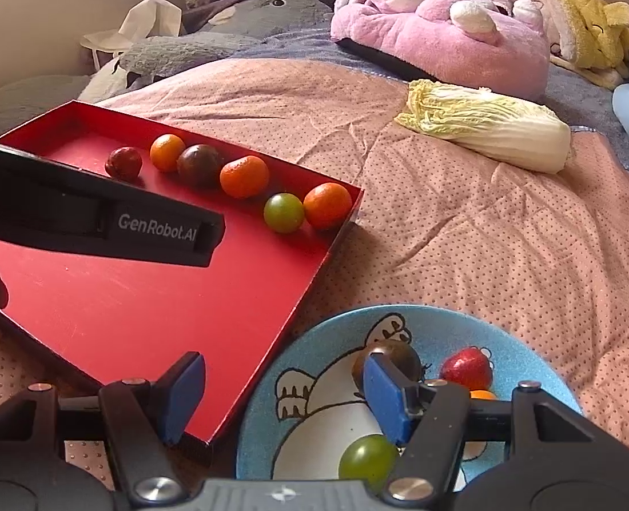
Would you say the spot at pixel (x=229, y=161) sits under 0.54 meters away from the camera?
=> Yes
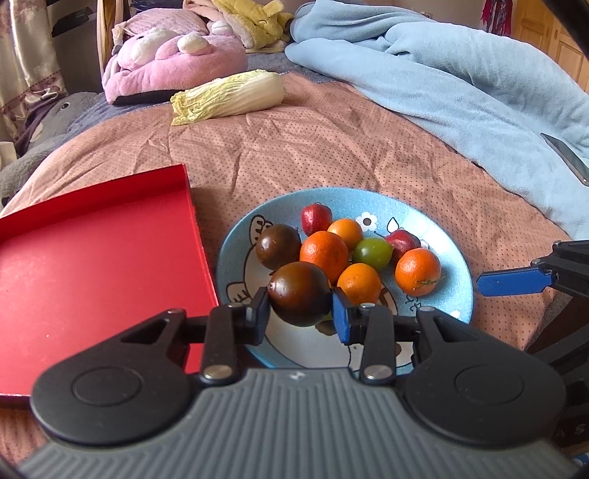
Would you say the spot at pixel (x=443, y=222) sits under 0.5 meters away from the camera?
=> Yes
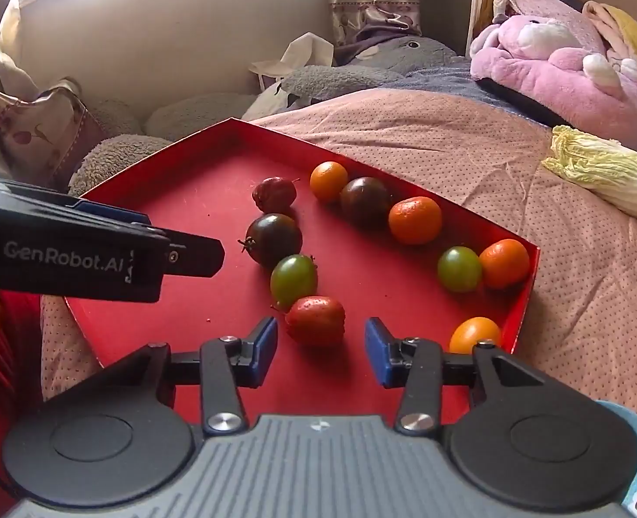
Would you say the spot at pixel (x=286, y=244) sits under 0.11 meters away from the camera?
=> No
